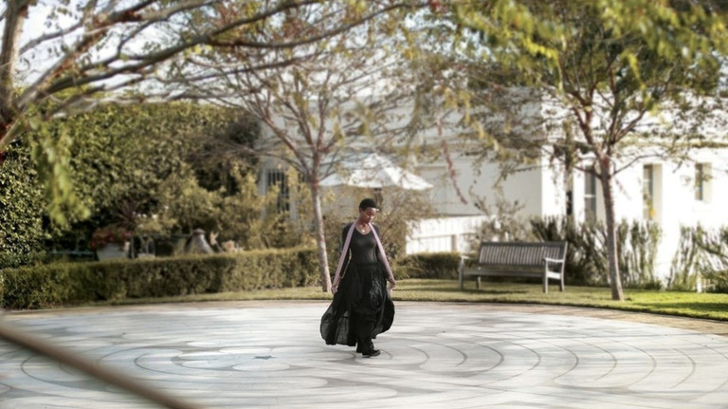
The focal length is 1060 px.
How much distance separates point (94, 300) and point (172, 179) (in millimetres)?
5661

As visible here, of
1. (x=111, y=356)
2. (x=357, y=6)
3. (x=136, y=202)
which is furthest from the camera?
(x=136, y=202)

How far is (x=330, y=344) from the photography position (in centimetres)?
1194

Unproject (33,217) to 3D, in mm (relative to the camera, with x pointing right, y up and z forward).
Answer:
(-4583, -184, 14632)

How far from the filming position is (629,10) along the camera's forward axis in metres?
5.91

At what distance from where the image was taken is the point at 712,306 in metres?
16.2

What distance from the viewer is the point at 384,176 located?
2028 cm

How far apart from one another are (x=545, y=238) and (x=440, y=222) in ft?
7.38

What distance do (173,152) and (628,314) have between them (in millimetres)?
12238

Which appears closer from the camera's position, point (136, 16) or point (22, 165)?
point (136, 16)

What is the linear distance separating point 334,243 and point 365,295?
27.3ft

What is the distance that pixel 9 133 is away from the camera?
7.35m

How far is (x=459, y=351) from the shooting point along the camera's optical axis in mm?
11814

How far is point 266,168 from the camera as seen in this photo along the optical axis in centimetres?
2707

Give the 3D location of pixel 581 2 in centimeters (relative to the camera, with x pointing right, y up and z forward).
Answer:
(133, 123, 643)

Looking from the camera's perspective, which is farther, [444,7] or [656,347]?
[656,347]

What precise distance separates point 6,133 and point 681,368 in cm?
679

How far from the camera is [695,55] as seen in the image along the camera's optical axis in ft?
24.2

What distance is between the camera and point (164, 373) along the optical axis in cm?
1040

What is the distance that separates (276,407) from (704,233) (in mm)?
14226

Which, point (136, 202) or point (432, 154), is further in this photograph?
point (136, 202)

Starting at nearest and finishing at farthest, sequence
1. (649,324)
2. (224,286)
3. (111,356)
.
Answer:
(111,356)
(649,324)
(224,286)

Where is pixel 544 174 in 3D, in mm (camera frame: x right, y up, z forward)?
(4104, 689, 23992)
